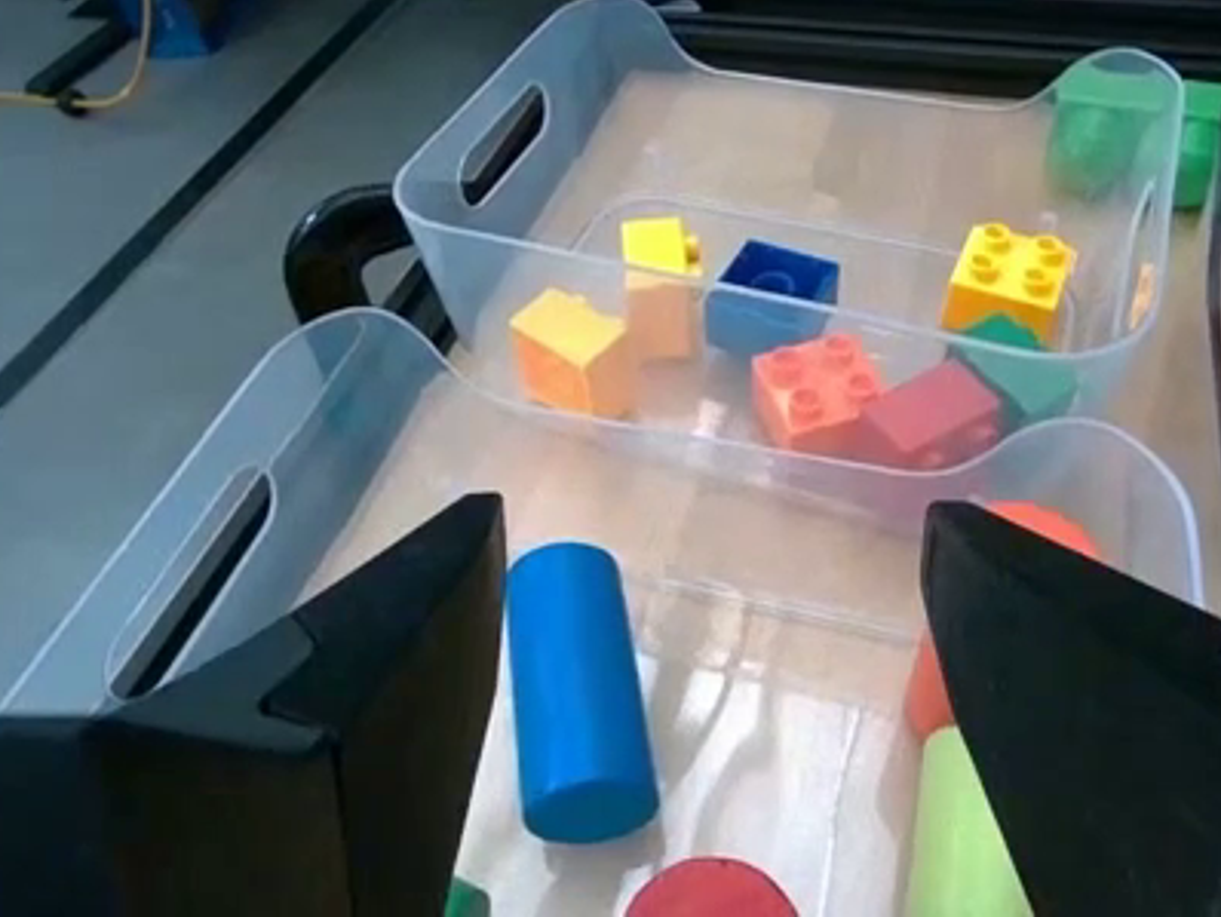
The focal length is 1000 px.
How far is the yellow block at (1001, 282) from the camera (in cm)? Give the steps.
Actual size ≈ 3.1 cm
Edge pixels: (954, 272), (1059, 294)
Size in pixels = sqrt((1059 - 954)^2 + (294 - 272)^2) = 107 px
Distance = focal length * actual size / size in pixels = 1000 * 3.1 / 107 = 29.0 cm
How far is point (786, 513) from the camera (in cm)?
28.6
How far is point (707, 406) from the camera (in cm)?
30.4
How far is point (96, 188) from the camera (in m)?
2.03
